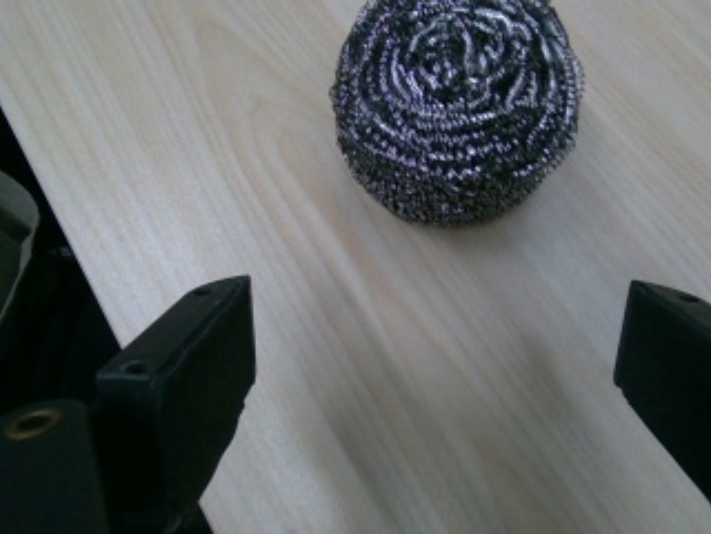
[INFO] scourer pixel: (456, 105)
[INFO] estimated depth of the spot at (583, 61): 5.5 inches.
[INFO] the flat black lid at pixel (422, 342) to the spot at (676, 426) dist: Not in frame.
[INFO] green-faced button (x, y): No green-faced button in this image.
